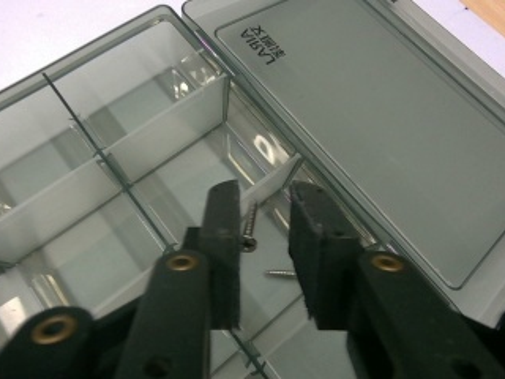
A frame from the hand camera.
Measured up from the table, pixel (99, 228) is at 0.0 cm.
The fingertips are 5.8 cm off the table.
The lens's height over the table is 16.6 cm.
